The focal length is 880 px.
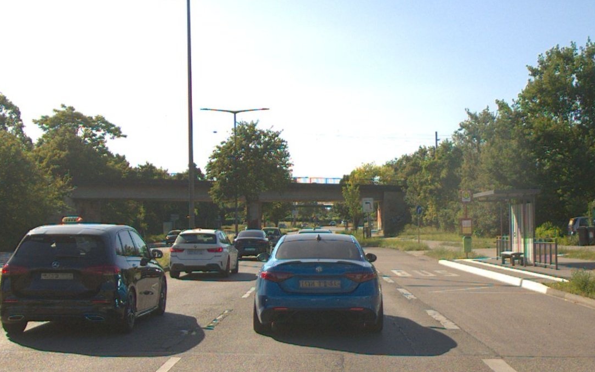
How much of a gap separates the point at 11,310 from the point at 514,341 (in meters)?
6.70

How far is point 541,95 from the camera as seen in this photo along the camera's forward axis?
6104 cm

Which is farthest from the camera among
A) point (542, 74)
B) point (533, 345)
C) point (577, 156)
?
point (542, 74)

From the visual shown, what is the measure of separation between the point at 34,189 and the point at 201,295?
59428 millimetres

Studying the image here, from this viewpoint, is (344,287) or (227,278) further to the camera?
(227,278)

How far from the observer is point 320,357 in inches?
414

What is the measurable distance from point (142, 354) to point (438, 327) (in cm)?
499

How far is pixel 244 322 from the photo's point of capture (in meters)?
14.6

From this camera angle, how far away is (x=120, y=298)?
12.1 metres

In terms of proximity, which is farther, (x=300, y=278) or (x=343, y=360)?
(x=300, y=278)

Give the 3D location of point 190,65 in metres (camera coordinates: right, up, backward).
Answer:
(-4.88, 5.26, -41.20)

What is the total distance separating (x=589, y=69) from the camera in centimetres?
6051

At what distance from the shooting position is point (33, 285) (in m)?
11.6

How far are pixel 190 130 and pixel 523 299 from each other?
24510 mm

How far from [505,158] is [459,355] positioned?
174ft

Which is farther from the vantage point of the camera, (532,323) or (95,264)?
(532,323)

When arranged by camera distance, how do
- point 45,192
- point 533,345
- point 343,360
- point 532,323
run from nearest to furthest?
point 343,360 → point 533,345 → point 532,323 → point 45,192

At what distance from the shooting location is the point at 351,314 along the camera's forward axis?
1161cm

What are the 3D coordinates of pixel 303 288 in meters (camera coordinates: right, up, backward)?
(0.07, -1.28, -11.51)

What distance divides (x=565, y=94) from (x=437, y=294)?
4381 cm

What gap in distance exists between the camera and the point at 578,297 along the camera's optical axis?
1867 centimetres

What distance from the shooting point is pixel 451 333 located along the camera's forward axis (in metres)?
12.8

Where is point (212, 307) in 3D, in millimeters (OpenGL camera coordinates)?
(-1670, -2278, -17457)
